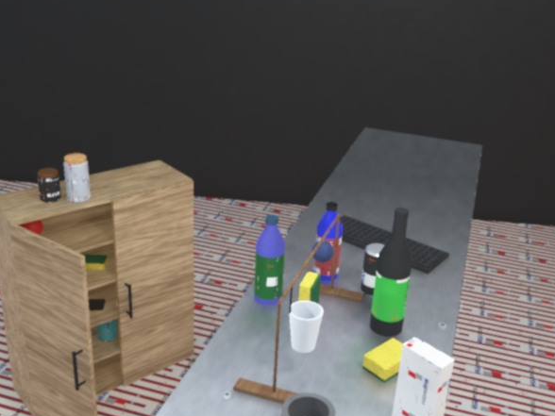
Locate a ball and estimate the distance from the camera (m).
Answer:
[323,252], 1.449 m

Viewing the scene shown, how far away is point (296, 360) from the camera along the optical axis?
1402 mm

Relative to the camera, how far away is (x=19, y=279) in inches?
83.54

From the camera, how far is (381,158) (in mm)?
2550

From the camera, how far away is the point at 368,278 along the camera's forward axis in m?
1.622

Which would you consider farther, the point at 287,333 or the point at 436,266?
the point at 436,266

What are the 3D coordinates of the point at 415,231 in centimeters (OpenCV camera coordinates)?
(42.2, 7.2, 198.6)

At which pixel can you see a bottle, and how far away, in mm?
(269, 263), 1541 mm

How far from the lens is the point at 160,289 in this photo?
251.2 cm

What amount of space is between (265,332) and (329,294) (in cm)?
22.4

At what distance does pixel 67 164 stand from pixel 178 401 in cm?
112.4

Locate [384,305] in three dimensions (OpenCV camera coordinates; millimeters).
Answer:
(239, 217, 1461)

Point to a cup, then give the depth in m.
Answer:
[305,327], 1.285 m

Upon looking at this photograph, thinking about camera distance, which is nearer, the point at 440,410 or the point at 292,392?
the point at 440,410

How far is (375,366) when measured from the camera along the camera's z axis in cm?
135.4

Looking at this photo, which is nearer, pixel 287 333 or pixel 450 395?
pixel 287 333

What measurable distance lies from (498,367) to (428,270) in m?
1.253

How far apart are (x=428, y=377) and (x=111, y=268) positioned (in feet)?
5.120

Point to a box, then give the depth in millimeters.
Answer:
(422, 388), 1168 millimeters

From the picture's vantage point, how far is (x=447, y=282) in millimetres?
1720

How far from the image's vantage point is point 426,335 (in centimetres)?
150.2
